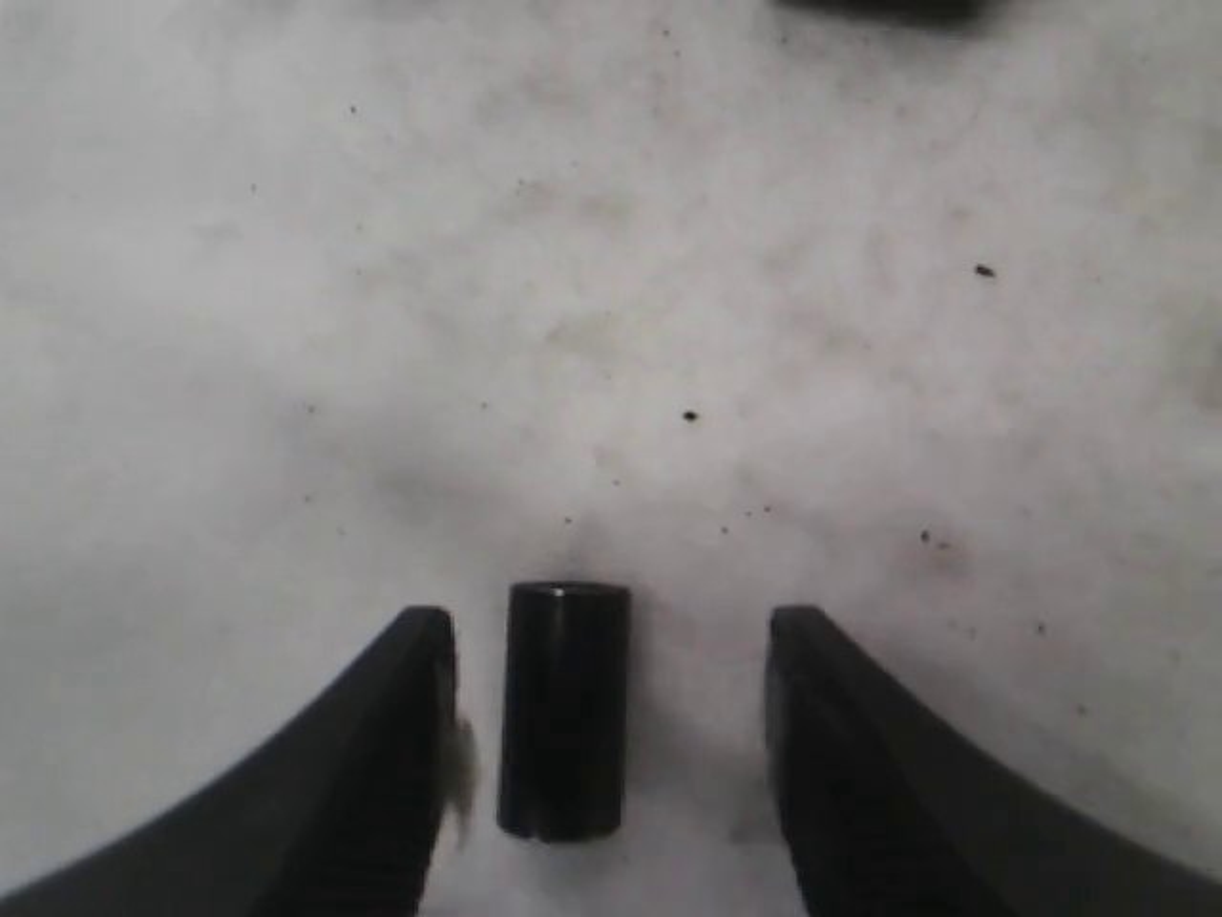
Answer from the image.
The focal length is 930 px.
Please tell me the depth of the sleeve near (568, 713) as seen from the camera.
128 millimetres

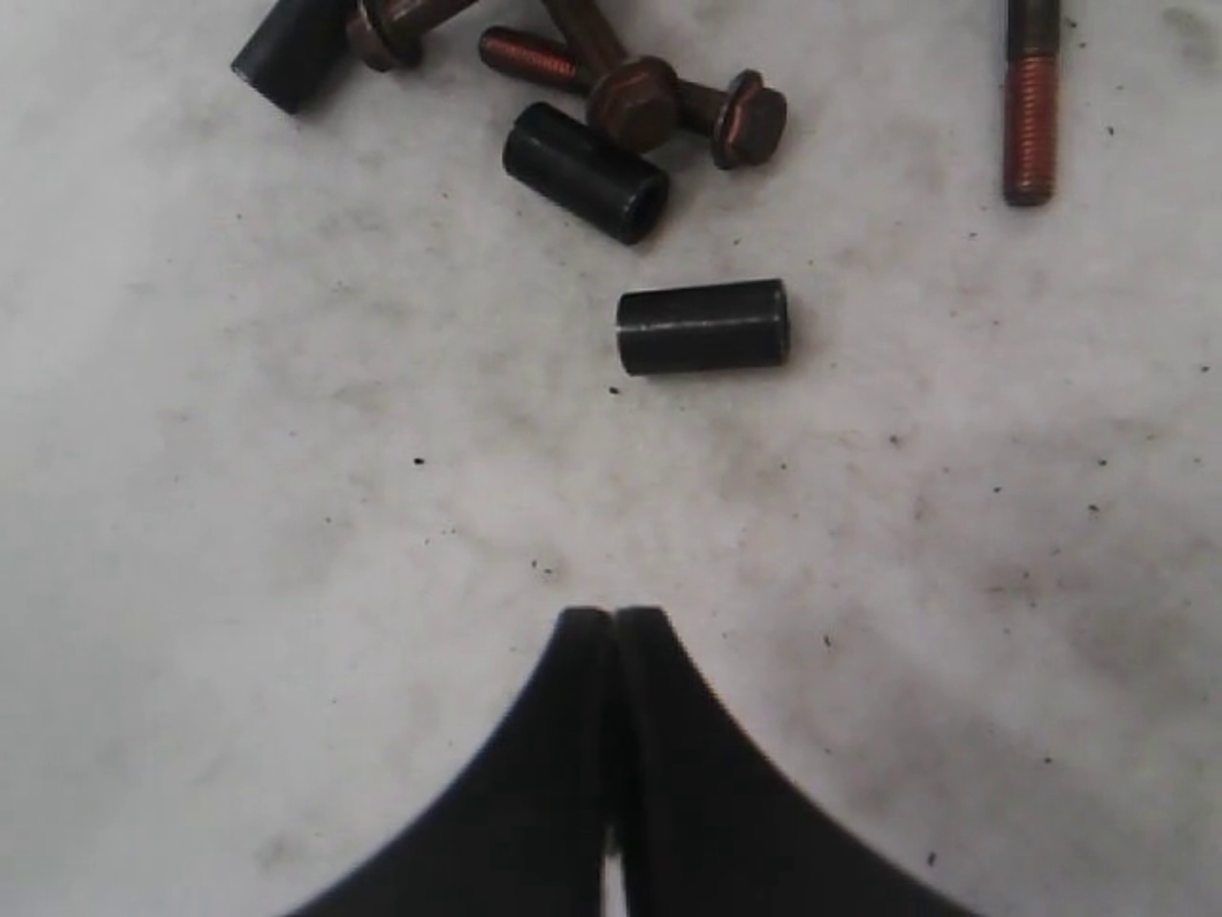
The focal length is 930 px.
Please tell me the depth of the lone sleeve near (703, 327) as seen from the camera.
188 millimetres

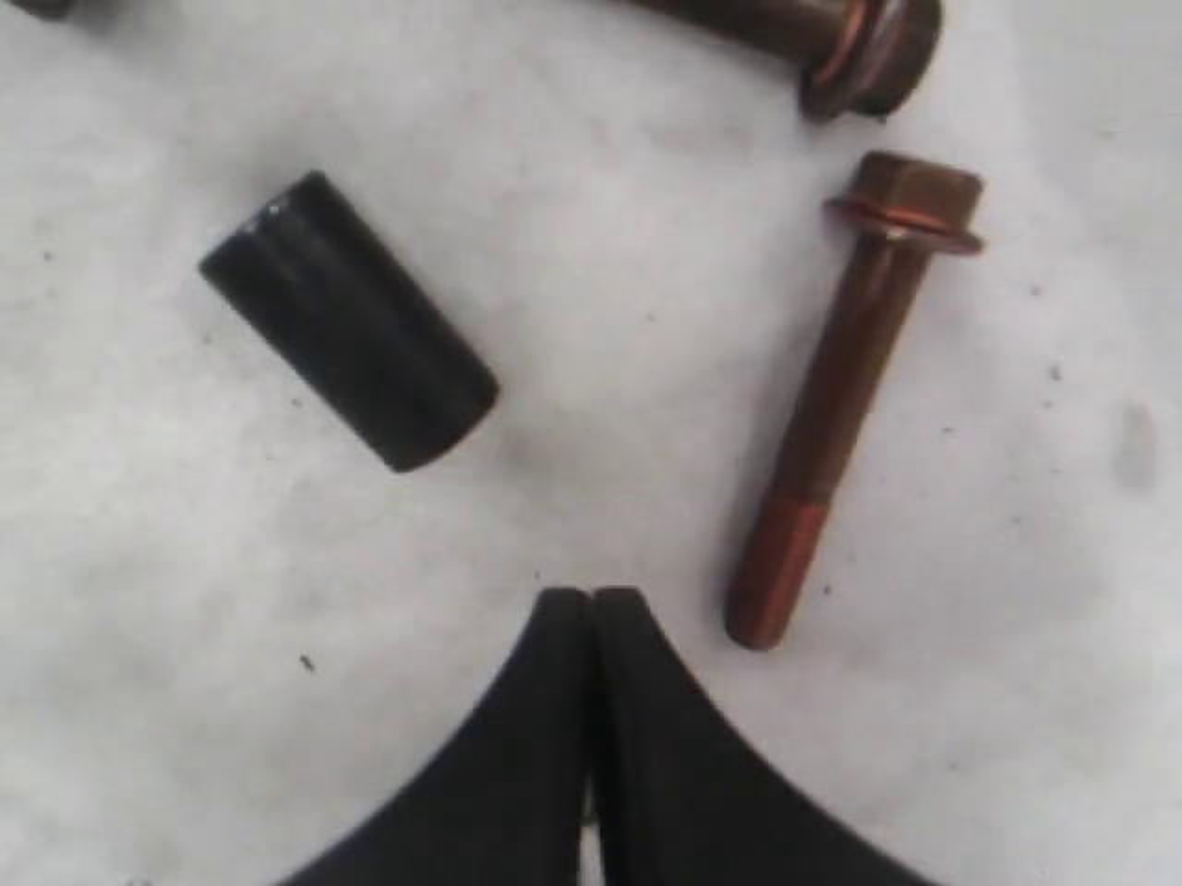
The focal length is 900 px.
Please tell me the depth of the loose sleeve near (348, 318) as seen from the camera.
109 millimetres

